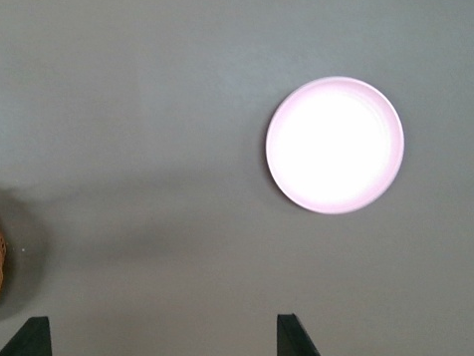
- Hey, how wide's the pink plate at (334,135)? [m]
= 0.197
